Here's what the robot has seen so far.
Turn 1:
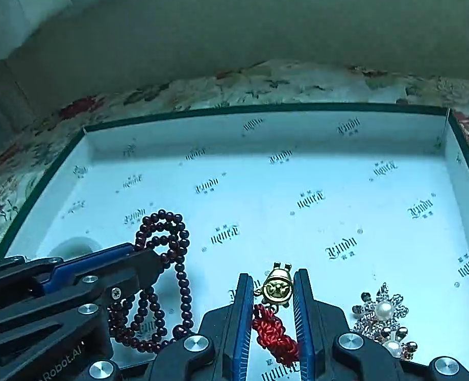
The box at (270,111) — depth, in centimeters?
22.9
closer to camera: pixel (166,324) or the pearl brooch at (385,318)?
pearl brooch at (385,318)
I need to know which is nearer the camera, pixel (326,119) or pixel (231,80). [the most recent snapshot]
pixel (326,119)
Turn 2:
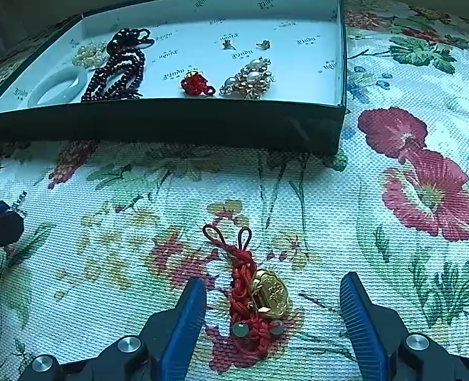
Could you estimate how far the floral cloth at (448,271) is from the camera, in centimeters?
11.7
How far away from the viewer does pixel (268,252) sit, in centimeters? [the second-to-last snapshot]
17.9
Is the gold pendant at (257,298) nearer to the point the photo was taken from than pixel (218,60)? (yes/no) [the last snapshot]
Yes
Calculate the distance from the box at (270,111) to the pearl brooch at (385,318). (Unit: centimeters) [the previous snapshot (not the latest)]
16.5
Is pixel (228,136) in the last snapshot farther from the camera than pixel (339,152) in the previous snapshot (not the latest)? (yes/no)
No
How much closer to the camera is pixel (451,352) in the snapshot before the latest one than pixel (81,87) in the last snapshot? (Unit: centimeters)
14.9
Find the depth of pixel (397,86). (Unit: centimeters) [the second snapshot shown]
20.2
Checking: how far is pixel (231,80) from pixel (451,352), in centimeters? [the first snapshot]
34.3
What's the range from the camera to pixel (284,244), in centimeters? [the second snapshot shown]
14.1
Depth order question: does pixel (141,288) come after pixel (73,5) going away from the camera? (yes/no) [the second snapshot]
No
